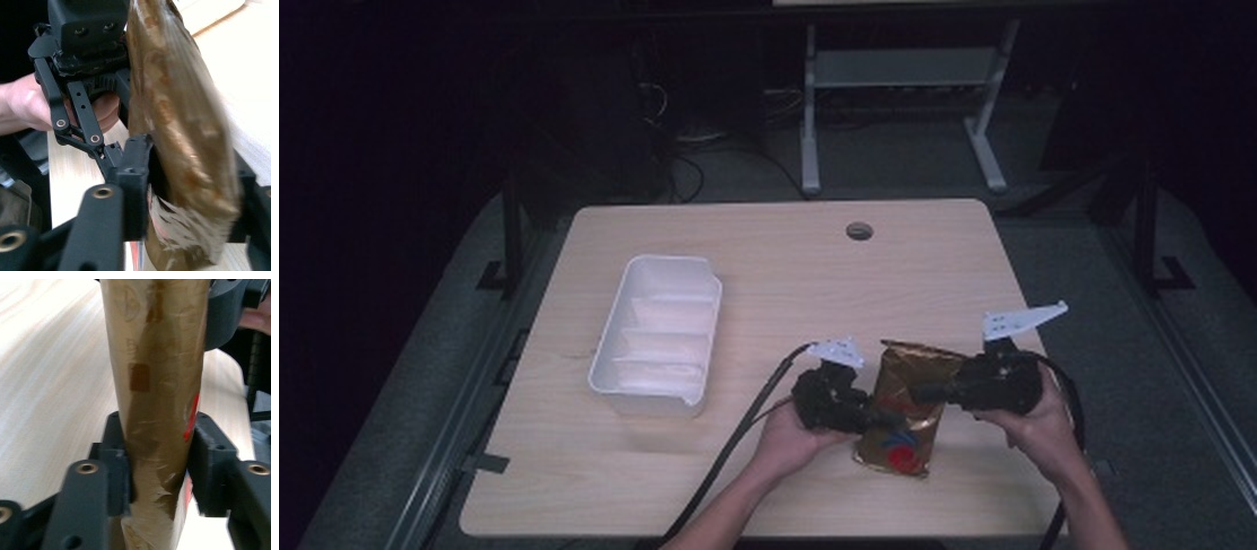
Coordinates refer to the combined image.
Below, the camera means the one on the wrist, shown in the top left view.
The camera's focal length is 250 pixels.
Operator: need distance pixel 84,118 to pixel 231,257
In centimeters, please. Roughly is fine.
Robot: 13 cm
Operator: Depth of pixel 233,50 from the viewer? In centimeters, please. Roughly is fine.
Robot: 30 cm
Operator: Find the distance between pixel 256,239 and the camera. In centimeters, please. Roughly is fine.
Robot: 7 cm
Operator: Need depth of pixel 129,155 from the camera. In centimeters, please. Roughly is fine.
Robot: 9 cm
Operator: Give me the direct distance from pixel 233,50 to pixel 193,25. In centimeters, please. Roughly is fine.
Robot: 9 cm
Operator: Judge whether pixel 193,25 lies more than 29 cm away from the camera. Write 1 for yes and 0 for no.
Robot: 1
